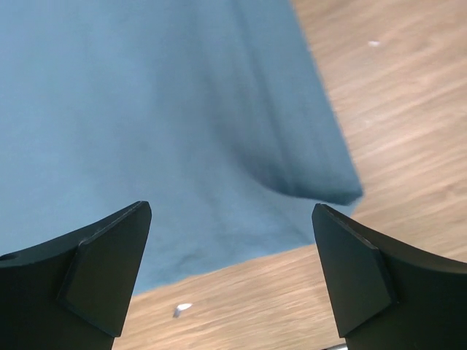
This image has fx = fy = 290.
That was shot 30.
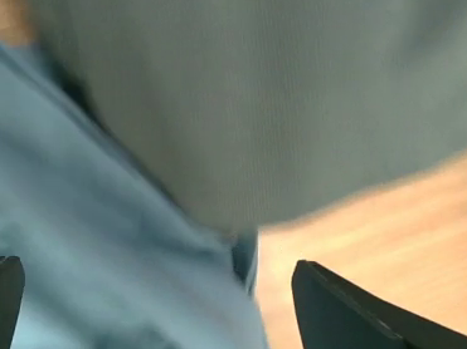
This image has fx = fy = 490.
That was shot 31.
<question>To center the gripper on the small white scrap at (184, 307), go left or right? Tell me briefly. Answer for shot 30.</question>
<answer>Left.</answer>
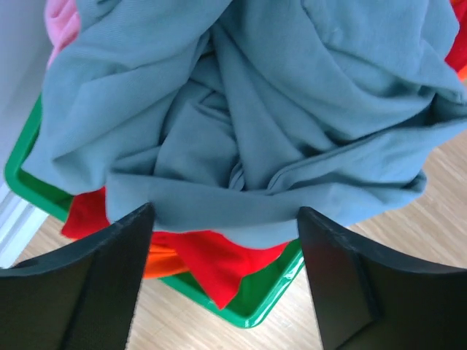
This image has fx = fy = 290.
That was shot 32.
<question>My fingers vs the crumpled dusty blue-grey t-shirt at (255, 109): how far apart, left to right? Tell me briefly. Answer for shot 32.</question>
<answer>It comes to 1.5 cm to the right.</answer>
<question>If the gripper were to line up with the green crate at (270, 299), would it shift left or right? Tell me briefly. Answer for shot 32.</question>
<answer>Right, no doubt.</answer>
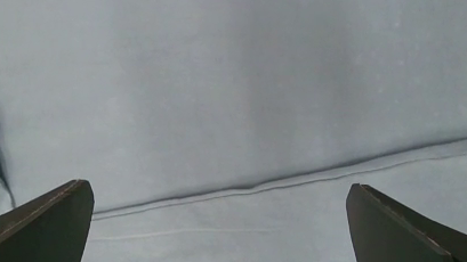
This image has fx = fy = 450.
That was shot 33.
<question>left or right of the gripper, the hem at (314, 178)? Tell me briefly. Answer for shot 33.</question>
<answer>The hem at (314, 178)? right.</answer>
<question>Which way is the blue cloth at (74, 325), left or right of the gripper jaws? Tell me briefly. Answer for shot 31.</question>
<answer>Left, that's it.</answer>
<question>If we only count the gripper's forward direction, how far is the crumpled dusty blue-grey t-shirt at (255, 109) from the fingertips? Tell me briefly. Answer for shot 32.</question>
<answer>About 4.2 cm along the axis.</answer>
